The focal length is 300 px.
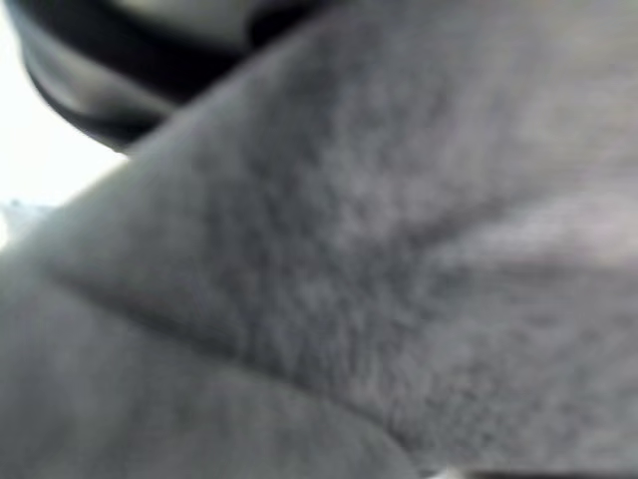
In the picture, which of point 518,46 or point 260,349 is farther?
point 260,349

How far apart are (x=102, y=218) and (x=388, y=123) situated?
0.08m

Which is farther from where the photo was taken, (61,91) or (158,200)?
(158,200)

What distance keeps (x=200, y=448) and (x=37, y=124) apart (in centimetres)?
16.7

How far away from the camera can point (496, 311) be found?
0.06 m

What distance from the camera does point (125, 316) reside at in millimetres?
88

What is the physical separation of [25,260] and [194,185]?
0.04 m

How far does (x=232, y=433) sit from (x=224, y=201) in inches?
2.49

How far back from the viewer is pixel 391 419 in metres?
0.09

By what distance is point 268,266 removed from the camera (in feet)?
0.28

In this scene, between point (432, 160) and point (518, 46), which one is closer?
point (518, 46)

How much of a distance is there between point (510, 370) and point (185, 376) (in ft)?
0.27

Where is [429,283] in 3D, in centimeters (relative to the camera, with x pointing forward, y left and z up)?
(8.9, -2.8, -1.0)

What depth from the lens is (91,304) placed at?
0.09 meters

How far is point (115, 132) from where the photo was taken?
0.222 ft

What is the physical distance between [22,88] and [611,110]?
8.31 inches

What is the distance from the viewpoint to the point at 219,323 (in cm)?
8.9

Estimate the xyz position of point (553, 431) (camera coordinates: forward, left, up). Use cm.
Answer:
(5.1, -3.7, -3.1)

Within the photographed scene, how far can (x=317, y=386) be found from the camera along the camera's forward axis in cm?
9.6

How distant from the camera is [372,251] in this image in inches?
3.40

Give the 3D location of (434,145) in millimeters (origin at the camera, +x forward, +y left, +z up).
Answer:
(78, -26, 27)
